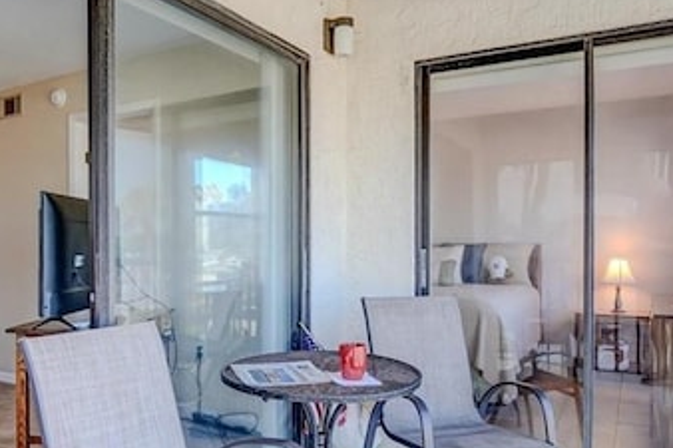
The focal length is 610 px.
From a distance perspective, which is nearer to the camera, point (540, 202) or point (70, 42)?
point (540, 202)

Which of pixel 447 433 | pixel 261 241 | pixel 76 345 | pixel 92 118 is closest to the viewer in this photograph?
pixel 76 345

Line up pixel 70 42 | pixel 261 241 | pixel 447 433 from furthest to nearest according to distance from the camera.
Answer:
1. pixel 70 42
2. pixel 261 241
3. pixel 447 433

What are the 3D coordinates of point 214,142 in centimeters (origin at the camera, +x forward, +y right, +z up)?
(263, -54, 35)

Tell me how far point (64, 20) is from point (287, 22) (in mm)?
1559

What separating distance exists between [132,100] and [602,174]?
207 cm

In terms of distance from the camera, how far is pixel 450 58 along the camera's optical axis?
317cm

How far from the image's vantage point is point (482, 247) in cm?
312

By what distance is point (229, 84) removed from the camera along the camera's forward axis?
273 centimetres

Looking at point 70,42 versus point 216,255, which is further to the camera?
point 70,42

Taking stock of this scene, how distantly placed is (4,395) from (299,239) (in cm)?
303

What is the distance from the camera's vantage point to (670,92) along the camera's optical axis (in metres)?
2.84

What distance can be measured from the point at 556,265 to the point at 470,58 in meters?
1.09

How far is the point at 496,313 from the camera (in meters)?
3.09

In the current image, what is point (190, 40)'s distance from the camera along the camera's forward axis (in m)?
2.47

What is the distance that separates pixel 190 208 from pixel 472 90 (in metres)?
1.61

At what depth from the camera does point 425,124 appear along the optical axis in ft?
10.6

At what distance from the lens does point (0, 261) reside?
4.88 m

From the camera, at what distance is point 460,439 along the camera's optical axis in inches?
92.6

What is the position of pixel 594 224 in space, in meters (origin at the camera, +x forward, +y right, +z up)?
(2.88, 1.15, -0.01)

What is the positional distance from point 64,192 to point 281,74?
2321 millimetres

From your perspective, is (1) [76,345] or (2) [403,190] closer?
(1) [76,345]

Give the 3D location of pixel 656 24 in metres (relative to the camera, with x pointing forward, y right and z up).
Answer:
(2.77, 1.34, 0.84)
